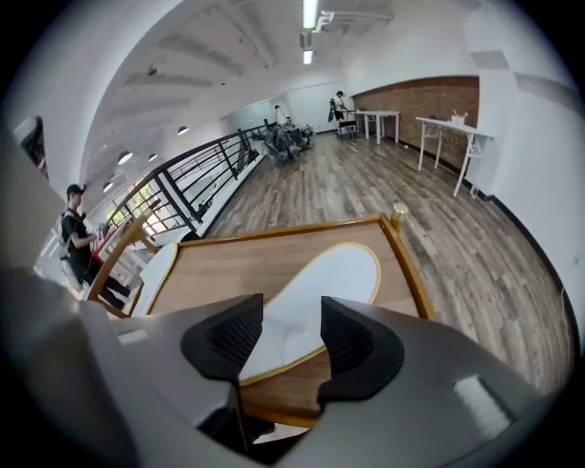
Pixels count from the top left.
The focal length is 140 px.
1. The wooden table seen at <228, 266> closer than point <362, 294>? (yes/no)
No.
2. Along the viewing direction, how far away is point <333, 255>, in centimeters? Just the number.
19.6
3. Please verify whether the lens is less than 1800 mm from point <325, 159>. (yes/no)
No.
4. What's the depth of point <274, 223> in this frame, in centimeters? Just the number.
145.1
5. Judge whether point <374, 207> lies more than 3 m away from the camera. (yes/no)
No.
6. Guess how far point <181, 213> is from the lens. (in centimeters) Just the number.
141.5
